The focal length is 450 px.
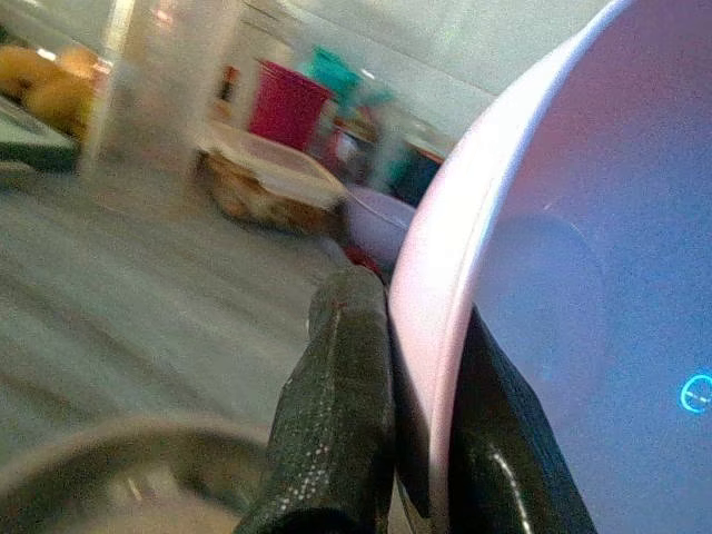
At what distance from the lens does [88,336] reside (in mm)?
254

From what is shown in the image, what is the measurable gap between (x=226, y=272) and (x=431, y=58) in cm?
58.6

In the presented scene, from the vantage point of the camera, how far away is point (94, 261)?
320mm

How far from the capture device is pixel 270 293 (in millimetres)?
402

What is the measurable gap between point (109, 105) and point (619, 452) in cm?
39.7

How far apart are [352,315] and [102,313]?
25.8 centimetres

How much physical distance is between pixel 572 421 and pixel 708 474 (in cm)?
4.6

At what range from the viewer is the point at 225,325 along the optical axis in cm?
32.7

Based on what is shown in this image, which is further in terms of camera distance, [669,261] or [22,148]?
[22,148]

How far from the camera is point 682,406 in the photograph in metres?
0.14

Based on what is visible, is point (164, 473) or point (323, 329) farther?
point (164, 473)

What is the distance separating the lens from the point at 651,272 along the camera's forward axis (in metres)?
0.13

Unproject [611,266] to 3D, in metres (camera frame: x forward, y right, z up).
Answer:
(0.127, 0.073, -0.001)

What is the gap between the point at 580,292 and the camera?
4.97 inches

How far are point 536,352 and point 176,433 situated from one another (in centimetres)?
17.1

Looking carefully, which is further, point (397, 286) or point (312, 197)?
point (312, 197)

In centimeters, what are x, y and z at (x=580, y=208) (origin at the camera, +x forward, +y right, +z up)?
(11.8, 5.9, 1.4)

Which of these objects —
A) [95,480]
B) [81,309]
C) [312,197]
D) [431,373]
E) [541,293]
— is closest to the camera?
[431,373]

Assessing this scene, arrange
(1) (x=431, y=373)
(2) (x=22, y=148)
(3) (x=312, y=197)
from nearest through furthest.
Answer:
(1) (x=431, y=373) → (2) (x=22, y=148) → (3) (x=312, y=197)

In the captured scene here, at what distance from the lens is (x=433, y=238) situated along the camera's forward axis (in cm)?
6.9

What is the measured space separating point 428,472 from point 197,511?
0.17 metres

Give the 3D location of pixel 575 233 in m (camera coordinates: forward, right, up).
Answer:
(0.121, 0.060, 0.008)

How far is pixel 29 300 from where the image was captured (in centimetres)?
25.8
